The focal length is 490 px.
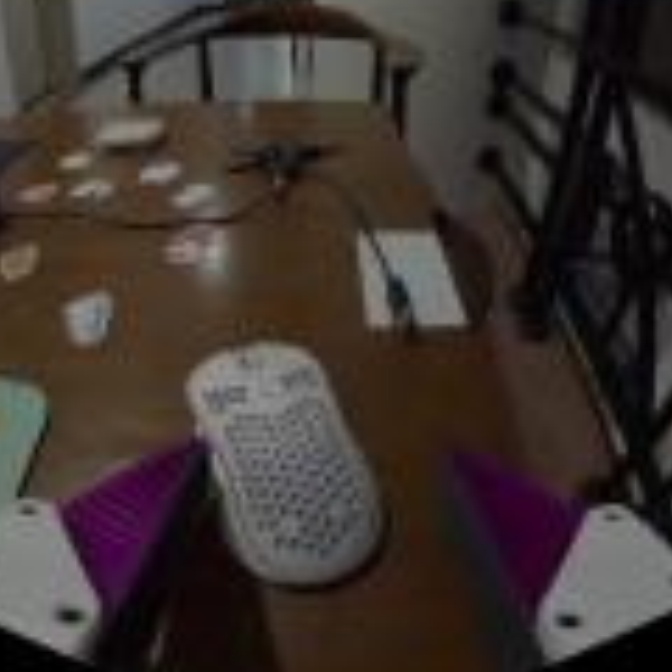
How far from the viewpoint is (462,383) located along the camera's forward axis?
0.282m

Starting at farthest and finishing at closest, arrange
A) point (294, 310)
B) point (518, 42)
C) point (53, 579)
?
1. point (518, 42)
2. point (294, 310)
3. point (53, 579)

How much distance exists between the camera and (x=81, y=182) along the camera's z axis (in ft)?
1.461

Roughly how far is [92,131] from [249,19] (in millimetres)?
839

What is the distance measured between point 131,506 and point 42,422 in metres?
0.169

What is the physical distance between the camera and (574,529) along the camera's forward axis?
10.1cm

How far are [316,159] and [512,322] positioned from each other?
867mm

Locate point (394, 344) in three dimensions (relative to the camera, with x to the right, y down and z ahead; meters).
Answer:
(0.036, 0.006, 0.303)

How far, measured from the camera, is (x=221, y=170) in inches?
18.33

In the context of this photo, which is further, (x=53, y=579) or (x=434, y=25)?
(x=434, y=25)

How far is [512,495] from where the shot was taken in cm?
12.2

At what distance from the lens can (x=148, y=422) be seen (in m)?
0.250

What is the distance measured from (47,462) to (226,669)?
14.2 centimetres

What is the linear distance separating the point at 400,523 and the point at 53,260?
1.061 feet

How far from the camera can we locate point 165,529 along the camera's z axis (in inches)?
4.37

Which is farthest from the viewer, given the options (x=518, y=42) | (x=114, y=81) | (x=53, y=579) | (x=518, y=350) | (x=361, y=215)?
(x=114, y=81)

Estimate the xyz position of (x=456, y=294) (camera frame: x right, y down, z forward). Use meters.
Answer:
(0.085, -0.028, 0.339)

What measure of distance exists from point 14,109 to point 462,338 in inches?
134.13

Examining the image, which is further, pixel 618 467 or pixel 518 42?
pixel 518 42

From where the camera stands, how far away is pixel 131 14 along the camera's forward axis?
12.322 ft

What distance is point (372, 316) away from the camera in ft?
1.053

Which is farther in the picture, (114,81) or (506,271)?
(114,81)

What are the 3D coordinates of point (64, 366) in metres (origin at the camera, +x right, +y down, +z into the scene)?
(-0.168, 0.024, 0.272)
